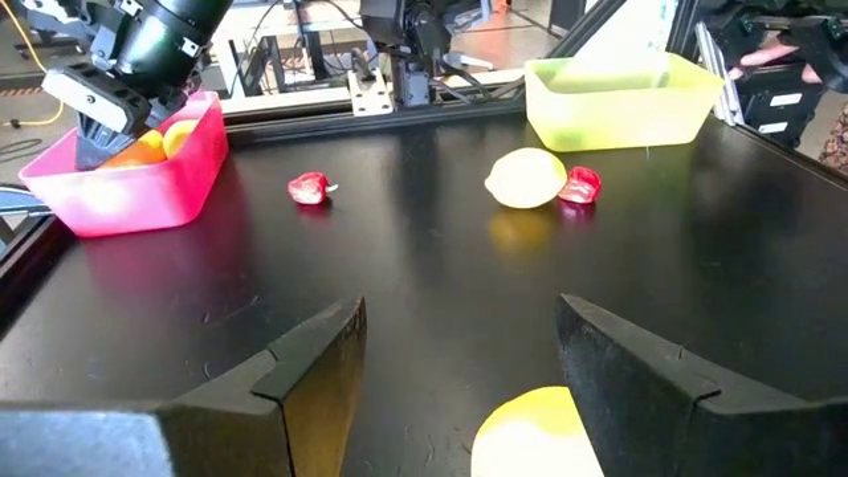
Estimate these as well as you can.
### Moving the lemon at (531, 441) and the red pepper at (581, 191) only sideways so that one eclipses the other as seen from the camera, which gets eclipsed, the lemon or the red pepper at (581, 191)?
the red pepper

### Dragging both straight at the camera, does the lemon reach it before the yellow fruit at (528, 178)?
yes

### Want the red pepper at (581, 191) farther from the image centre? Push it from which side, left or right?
left

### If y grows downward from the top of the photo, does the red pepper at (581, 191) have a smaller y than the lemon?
yes

